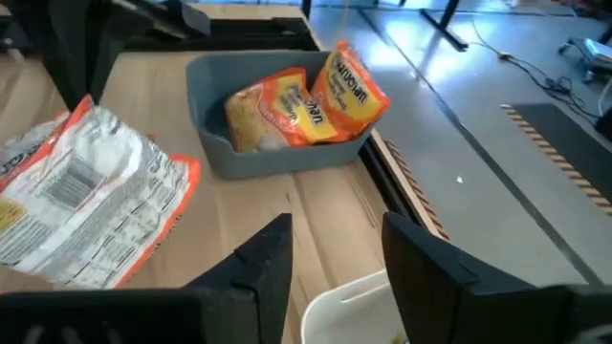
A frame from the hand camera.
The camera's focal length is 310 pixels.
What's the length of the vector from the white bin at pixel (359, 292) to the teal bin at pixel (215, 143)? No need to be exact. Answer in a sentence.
Taking depth into account, the white bin at pixel (359, 292) and the teal bin at pixel (215, 143) are 0.18 metres apart.
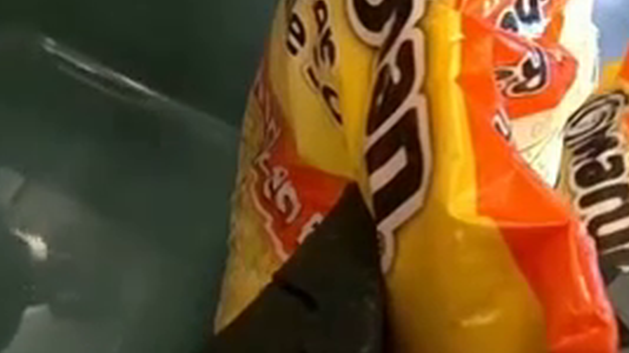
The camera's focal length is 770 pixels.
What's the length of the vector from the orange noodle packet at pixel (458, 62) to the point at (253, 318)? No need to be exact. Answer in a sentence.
Taking depth into account, the orange noodle packet at pixel (458, 62) and the point at (253, 318) are 0.04 metres apart.
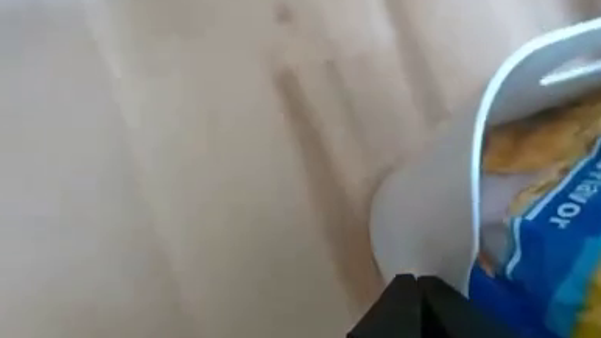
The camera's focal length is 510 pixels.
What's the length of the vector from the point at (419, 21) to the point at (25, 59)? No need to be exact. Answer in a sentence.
Taking depth into account, the point at (419, 21) and the point at (25, 59) are 0.12 metres apart.
